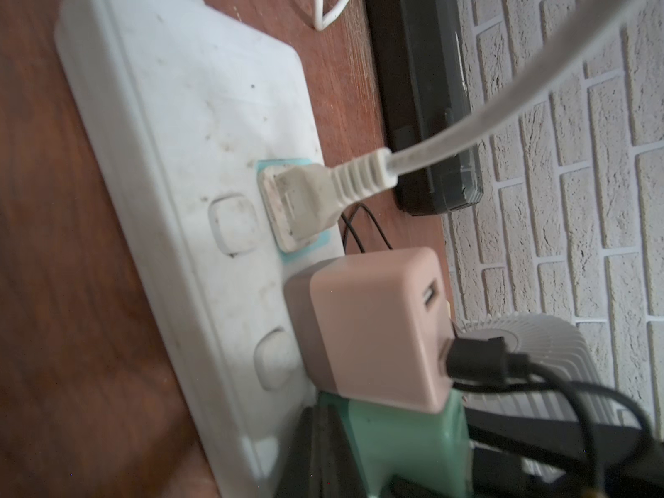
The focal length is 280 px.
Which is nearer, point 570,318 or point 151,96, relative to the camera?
point 151,96

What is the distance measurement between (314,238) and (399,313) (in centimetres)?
4.1

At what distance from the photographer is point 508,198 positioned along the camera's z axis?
558mm

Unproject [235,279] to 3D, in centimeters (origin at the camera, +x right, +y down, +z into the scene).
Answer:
(-2.8, 0.8, 7.9)

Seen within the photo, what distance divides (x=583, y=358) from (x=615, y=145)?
481mm

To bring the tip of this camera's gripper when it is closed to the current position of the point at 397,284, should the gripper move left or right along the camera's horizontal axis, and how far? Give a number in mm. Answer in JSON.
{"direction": "right", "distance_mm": 20}

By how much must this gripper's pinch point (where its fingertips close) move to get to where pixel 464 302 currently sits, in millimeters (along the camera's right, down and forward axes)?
(302, 61, 545)

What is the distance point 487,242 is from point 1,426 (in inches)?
26.25

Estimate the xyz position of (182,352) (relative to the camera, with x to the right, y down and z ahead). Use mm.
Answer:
(-44, 29, 80)

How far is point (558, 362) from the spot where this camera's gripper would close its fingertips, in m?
0.163

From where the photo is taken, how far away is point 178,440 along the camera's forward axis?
3.47 inches

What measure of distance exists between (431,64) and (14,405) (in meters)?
0.334

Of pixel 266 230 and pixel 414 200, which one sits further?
pixel 414 200

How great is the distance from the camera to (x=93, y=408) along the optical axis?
0.071 metres

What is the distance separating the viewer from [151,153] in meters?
0.065

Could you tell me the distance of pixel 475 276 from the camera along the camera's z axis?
2.021 ft

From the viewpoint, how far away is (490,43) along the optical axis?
527 millimetres

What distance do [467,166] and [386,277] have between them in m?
0.255

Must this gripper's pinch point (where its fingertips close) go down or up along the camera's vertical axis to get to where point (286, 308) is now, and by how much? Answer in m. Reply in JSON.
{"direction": "up", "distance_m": 0.033}

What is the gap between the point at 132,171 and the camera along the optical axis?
0.224ft

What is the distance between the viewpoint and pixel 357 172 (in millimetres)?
80

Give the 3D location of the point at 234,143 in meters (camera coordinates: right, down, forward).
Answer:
(-0.030, -0.030, 0.084)

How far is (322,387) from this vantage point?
94 millimetres

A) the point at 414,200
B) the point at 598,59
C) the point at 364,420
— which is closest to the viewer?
the point at 364,420

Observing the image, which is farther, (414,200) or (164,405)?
(414,200)

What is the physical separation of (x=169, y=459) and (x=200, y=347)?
42mm

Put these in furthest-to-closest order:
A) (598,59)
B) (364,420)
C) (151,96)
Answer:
(598,59)
(364,420)
(151,96)
